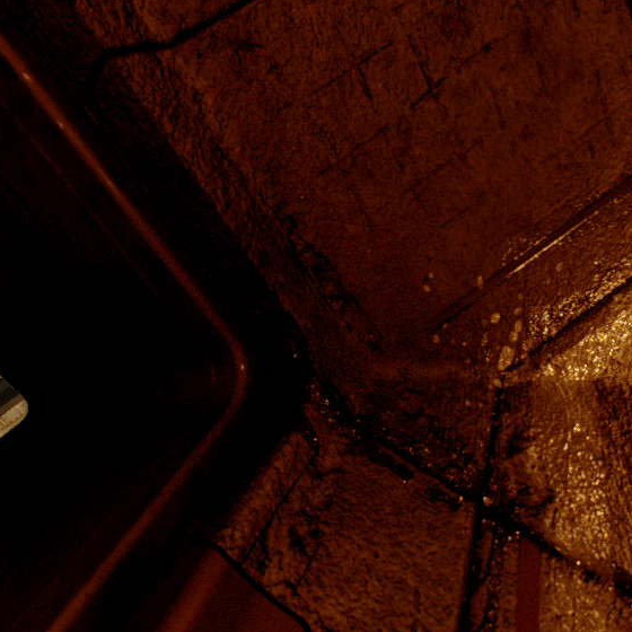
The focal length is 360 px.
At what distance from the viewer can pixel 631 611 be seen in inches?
22.1

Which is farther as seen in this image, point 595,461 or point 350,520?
point 595,461

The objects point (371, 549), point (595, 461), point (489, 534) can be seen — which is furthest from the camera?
point (595, 461)

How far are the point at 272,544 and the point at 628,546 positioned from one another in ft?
2.03

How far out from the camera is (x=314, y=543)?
0.51 m

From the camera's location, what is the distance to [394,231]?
68 cm

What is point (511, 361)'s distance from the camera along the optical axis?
82 centimetres

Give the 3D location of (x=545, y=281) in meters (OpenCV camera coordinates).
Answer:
(0.51, -0.08, 0.79)

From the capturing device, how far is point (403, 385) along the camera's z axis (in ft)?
2.38

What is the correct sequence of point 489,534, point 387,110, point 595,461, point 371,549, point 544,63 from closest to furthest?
point 371,549
point 489,534
point 387,110
point 544,63
point 595,461

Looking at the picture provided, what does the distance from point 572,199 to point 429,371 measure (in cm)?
48

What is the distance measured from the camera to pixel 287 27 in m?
0.56

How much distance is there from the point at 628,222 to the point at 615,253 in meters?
0.07

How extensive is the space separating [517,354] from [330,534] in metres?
0.57

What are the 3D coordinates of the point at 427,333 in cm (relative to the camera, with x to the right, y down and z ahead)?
(23, 4, 75)

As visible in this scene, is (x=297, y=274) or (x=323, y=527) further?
(x=297, y=274)

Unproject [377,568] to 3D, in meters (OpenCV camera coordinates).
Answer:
(0.09, 0.35, 0.51)

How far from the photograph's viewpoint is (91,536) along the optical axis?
20.5 inches

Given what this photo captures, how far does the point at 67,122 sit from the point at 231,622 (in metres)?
0.68

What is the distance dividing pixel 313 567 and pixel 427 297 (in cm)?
50

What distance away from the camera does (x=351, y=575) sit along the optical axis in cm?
50

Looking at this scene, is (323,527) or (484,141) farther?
(484,141)

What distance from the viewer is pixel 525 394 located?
0.80 meters
